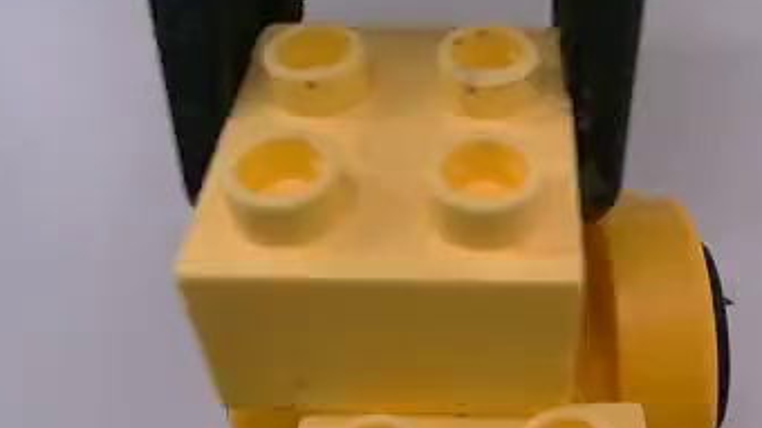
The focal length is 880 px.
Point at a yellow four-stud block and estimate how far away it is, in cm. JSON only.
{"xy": [388, 335], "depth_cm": 7.4}
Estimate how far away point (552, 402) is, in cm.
8.0
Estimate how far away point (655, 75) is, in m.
0.174
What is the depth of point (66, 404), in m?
0.125
